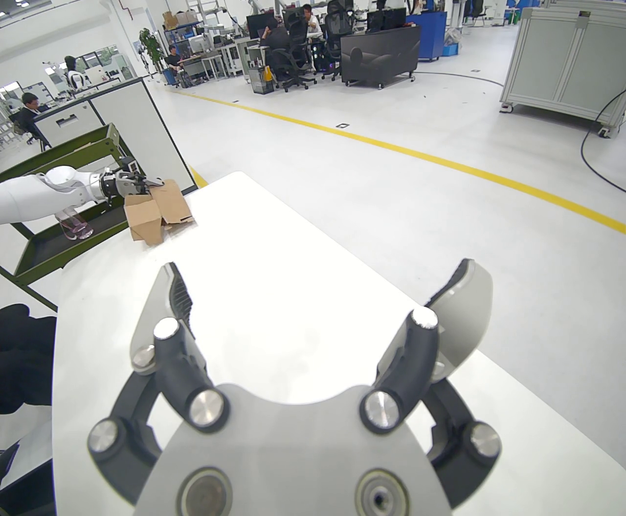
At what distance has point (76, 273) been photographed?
0.587 meters

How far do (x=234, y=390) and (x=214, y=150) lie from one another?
9.419 ft

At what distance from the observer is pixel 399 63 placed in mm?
3008

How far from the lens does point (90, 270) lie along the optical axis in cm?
58.3

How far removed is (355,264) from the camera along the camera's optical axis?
0.454 meters

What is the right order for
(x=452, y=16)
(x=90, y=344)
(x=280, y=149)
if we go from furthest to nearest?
(x=452, y=16) > (x=280, y=149) > (x=90, y=344)

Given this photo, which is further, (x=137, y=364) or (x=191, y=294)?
(x=191, y=294)

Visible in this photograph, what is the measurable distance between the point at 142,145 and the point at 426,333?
5.961 ft

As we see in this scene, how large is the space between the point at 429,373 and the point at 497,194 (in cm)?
182.7

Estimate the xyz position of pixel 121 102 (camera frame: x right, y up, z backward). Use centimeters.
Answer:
(-107.7, 84.8, -130.1)

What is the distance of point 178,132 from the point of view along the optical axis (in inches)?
119.94

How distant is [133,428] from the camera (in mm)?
65

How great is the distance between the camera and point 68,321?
1.597 feet

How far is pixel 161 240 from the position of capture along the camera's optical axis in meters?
0.608

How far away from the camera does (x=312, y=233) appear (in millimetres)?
534

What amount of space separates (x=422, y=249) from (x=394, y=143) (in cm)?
127.3

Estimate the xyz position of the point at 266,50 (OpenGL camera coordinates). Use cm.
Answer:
(-53.1, 274.6, -313.5)

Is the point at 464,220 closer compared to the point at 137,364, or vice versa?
the point at 137,364

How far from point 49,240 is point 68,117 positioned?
2.430ft

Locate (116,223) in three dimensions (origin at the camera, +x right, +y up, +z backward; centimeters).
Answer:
(-82.0, 10.6, -99.3)

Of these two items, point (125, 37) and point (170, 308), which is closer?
point (170, 308)

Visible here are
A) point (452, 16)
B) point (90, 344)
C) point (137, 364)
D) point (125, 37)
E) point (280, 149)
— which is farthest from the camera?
point (125, 37)

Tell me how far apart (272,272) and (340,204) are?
1.197 m
